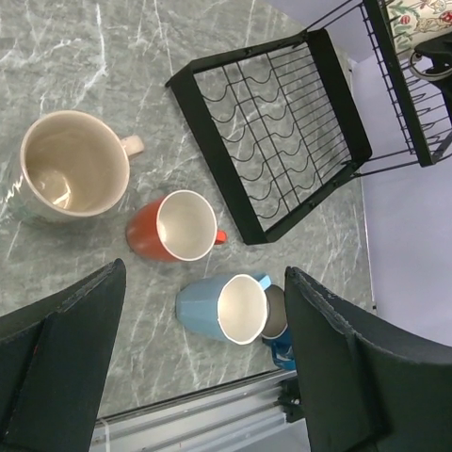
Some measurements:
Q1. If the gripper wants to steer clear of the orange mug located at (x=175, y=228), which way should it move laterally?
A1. right

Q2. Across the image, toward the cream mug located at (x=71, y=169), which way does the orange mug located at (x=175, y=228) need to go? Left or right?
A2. left

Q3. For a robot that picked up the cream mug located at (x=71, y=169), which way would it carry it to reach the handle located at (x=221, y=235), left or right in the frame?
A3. right

